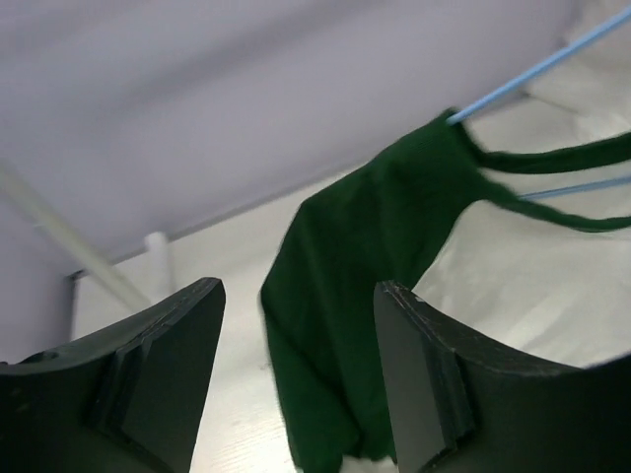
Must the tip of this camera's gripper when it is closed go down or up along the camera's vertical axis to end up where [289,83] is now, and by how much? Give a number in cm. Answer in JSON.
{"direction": "up", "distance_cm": 25.7}

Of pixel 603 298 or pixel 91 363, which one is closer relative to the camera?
pixel 91 363

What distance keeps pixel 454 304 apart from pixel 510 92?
449mm

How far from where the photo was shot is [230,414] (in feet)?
1.543

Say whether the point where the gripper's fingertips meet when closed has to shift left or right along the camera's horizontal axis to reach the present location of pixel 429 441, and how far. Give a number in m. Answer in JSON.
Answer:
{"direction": "right", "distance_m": 0.031}

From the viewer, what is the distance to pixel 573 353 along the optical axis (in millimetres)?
410

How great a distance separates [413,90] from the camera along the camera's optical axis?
0.655 metres

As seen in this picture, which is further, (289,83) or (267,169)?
(267,169)

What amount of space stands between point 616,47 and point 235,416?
0.789 meters

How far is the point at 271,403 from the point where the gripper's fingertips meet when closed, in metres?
0.367

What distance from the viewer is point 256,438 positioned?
446 millimetres

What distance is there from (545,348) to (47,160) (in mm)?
688

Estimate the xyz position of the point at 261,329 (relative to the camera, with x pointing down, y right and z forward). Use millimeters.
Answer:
(120, -69, 532)

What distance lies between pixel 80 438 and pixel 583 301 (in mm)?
517

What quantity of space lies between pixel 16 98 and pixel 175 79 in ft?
0.644

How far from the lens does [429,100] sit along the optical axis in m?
0.678

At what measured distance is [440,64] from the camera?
0.636 meters

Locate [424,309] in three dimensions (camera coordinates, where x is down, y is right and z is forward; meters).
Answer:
(0.018, 0.031, 0.106)

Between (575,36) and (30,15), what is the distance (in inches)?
31.17

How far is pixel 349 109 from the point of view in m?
0.643

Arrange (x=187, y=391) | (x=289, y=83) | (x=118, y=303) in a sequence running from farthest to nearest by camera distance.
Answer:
(x=118, y=303) → (x=289, y=83) → (x=187, y=391)

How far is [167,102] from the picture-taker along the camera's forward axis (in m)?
0.545

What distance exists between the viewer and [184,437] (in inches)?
4.24

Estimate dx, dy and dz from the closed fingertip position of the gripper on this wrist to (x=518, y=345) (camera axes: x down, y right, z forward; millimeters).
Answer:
(96, 232, 270)

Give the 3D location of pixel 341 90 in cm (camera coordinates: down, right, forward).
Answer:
(-24.4, 4.8, 61.4)

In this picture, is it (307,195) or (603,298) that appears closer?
(603,298)

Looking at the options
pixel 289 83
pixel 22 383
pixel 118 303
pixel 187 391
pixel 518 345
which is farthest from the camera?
pixel 118 303
